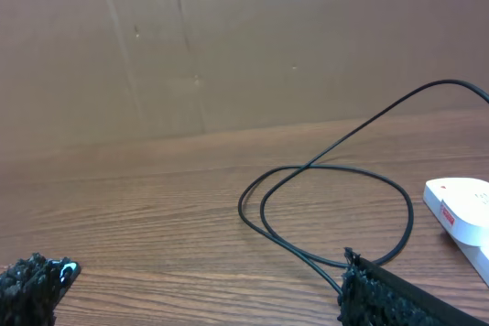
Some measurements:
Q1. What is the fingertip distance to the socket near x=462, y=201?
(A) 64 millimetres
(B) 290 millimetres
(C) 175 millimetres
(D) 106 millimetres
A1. B

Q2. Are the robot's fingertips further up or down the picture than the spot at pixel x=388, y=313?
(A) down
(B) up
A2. B

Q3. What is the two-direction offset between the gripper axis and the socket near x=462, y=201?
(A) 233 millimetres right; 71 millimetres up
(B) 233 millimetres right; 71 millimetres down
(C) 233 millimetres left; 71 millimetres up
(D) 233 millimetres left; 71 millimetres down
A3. B

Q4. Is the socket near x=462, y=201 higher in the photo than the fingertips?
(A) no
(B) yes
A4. B

